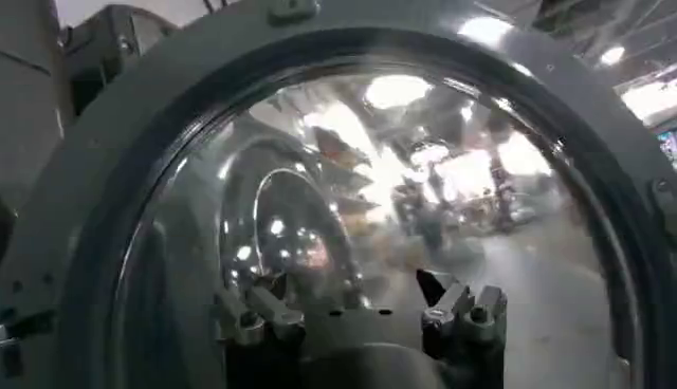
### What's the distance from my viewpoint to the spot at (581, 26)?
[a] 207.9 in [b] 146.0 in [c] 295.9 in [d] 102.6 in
[a] 207.9 in

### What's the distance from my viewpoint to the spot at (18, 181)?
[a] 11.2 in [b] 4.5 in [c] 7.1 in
[a] 11.2 in

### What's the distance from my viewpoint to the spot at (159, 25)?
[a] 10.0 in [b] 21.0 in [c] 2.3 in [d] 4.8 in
[b] 21.0 in

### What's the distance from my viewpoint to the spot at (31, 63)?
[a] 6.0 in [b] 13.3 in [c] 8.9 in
[b] 13.3 in

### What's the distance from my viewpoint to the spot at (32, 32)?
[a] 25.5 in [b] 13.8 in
[b] 13.8 in

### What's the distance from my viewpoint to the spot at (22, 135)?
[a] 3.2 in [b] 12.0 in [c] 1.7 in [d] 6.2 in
[b] 12.0 in

